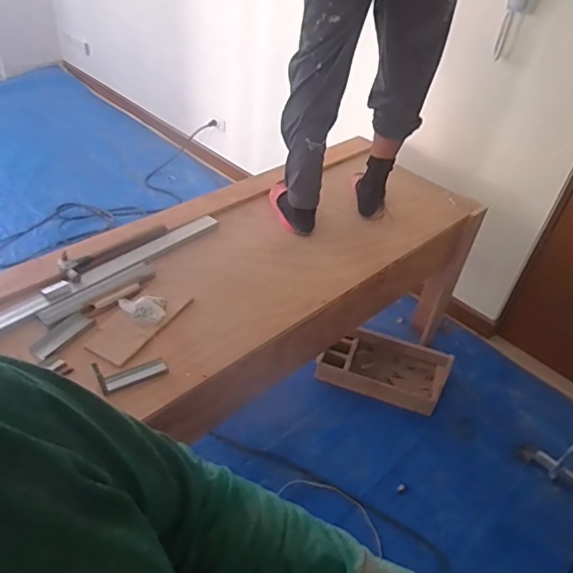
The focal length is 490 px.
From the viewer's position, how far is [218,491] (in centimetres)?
43.4

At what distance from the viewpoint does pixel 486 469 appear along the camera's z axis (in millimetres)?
1648

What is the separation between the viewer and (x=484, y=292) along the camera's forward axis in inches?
80.93

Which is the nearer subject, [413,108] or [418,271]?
[413,108]

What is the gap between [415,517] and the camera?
155.9 centimetres

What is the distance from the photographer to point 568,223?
70.62 inches

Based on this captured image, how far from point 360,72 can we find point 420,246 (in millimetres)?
798

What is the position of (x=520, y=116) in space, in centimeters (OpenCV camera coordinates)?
(80.8, -58.9, 170.5)

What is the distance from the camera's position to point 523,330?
6.790ft

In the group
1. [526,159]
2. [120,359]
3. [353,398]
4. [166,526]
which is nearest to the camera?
[166,526]

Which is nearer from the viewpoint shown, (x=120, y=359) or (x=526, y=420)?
(x=120, y=359)

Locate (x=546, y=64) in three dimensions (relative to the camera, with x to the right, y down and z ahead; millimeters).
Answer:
(840, -717, 1595)

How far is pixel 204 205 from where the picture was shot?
1.51 meters

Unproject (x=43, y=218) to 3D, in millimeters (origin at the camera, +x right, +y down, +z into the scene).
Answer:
(-1231, -346, 2499)

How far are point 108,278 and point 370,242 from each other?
768mm

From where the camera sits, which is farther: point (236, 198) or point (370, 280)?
point (236, 198)

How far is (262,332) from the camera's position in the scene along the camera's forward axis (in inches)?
47.32

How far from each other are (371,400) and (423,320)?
1.313ft

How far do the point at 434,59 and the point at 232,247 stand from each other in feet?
2.50

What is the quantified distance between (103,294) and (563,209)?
62.68 inches

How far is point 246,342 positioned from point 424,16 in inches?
36.96

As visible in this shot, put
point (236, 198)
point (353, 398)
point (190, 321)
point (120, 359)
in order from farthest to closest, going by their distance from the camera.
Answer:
point (353, 398)
point (236, 198)
point (190, 321)
point (120, 359)

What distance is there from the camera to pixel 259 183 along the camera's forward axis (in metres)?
1.64
